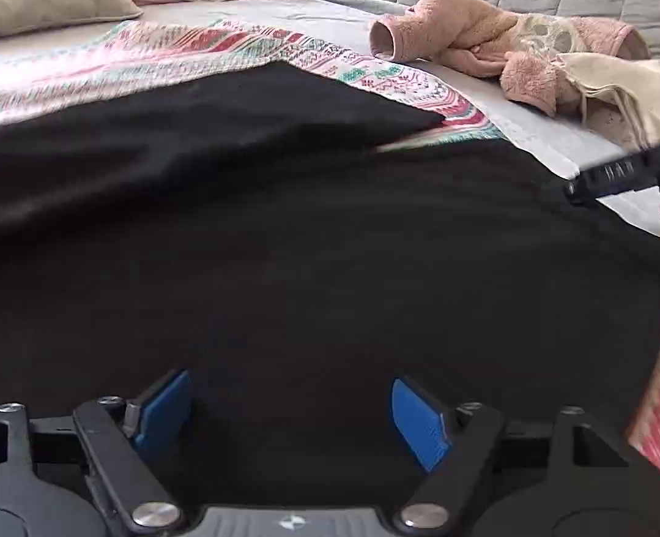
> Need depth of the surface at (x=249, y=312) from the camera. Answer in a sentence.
In this image, the depth of the surface at (x=249, y=312) is roughly 17.8 cm.
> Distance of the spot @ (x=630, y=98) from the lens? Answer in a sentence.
Looking through the camera, the spot @ (x=630, y=98) is about 52.5 cm away.
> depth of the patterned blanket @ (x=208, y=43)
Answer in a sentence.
The picture puts the patterned blanket @ (x=208, y=43) at a depth of 51.2 cm.
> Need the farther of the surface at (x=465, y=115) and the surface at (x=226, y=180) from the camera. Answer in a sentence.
Ranking the surface at (x=465, y=115) and the surface at (x=226, y=180) by depth, the farther comes out as the surface at (x=465, y=115).
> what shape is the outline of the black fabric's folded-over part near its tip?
pointed, roughly triangular
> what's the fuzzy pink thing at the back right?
a fluffy pink garment or cloth
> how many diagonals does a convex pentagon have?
five
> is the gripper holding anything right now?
No, the jaws are open with nothing gripped between them.
